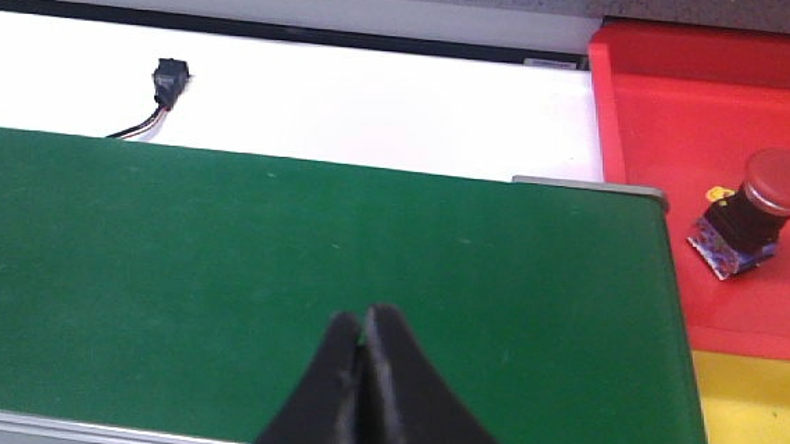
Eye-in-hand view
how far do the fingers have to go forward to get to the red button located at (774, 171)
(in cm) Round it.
23 centimetres.
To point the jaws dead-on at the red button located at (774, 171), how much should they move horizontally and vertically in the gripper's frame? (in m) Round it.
Right by 0.21 metres, down by 0.05 metres.
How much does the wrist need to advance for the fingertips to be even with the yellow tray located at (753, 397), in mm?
191 millimetres.
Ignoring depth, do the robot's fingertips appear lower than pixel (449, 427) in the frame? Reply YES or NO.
NO.
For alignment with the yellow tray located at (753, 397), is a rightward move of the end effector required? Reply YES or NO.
YES.
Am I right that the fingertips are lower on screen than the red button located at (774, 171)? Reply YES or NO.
YES.
